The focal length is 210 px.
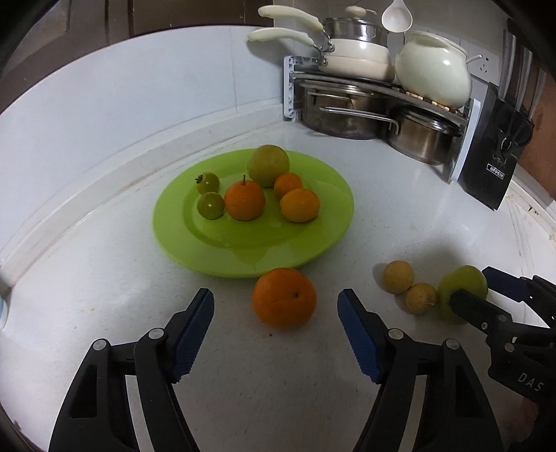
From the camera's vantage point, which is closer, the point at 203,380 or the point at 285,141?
the point at 203,380

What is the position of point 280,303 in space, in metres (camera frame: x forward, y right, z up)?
(0.122, 0.003, -0.040)

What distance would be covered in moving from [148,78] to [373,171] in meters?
0.387

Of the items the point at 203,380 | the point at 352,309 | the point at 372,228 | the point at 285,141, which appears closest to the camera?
the point at 352,309

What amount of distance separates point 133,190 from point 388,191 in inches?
14.90

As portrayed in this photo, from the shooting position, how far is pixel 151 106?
0.840 feet

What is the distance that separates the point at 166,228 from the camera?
0.192 meters

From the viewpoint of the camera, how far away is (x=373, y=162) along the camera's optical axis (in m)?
0.318

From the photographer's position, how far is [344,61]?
289mm

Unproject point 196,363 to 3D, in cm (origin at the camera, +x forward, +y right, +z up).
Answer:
(12.3, -5.5, -8.9)

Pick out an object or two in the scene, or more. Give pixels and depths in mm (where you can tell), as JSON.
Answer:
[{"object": "white rack", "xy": [378, 87], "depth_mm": 274}, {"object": "loose orange", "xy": [284, 298], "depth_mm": 123}, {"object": "green apple", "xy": [464, 283]}, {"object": "black knife block", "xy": [493, 156]}, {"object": "green plate", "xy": [305, 240], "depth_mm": 182}]

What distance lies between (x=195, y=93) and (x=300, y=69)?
24.7cm

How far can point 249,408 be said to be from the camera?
10.2 cm

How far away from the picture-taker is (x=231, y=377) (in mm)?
117

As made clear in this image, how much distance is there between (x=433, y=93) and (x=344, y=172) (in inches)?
8.75

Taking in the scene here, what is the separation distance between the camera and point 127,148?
0.865 feet

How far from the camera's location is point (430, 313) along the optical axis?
0.455 feet

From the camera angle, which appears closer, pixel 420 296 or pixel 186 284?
pixel 420 296
